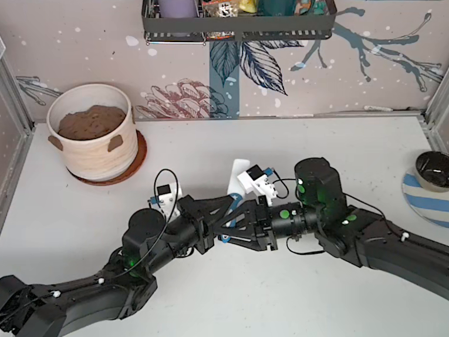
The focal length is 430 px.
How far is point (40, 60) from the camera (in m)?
1.126
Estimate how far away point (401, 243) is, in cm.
57.4
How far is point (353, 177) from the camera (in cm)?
110.0
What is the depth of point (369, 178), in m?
1.093
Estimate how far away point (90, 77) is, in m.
1.177
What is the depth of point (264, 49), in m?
1.140
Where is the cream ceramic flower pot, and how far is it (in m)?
(93, 127), 1.068 m
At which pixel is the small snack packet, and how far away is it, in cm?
(221, 8), 86.0 cm
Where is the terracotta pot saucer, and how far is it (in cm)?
(142, 146), 114.5 cm
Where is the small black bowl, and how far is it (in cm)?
(436, 171), 108.6 cm
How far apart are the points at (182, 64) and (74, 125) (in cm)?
33.2
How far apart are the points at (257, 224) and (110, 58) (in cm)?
66.5
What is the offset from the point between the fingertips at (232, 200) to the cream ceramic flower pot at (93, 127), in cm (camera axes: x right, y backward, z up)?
-33.4, -26.1, 15.4
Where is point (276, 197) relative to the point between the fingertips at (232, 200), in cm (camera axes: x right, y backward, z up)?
7.7, 4.4, 1.0
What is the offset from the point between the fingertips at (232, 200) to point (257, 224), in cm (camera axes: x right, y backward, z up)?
3.6, 10.1, -2.9
